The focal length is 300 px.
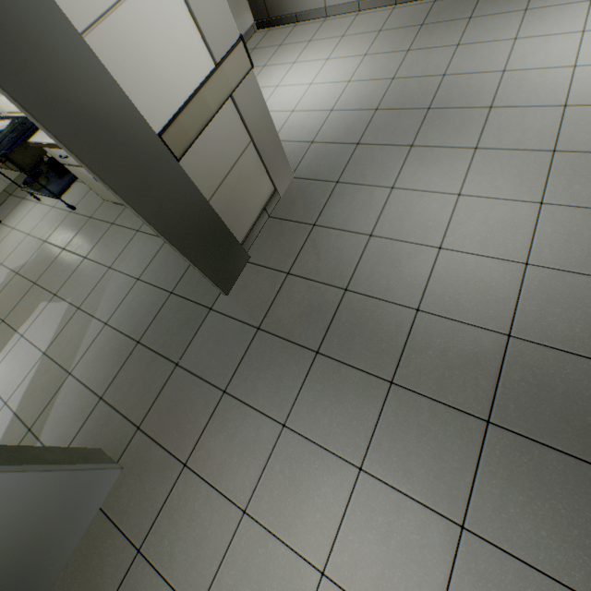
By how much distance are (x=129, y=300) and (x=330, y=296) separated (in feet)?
6.36

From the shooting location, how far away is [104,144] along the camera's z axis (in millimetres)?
1405

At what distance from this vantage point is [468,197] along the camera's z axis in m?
2.18

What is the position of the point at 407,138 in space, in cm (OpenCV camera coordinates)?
(101, -140, 265)

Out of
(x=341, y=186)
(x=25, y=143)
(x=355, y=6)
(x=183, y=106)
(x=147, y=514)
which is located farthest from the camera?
(x=355, y=6)

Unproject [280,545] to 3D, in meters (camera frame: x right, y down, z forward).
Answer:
(-0.08, 1.32, 1.56)

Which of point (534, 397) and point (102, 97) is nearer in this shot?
point (102, 97)

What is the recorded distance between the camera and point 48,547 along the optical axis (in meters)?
1.71

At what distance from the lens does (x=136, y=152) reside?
1535mm

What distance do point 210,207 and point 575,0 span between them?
4.00m

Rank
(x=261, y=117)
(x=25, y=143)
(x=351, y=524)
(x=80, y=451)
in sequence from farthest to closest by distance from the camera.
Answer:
(x=25, y=143) → (x=261, y=117) → (x=80, y=451) → (x=351, y=524)

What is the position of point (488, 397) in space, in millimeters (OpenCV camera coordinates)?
(1030, 543, 1573)

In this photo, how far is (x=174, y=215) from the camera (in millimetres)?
1824

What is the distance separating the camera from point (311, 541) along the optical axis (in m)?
1.52

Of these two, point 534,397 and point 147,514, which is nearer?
point 534,397

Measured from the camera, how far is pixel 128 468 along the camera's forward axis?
6.63 feet

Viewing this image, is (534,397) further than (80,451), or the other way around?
(80,451)

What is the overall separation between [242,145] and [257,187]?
0.36 m

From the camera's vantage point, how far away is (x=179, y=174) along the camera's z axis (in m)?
1.78

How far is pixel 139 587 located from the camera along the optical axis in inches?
65.7

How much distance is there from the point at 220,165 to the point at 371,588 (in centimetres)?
257

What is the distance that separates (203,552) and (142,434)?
2.82ft

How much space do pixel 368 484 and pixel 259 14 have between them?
6.36 metres
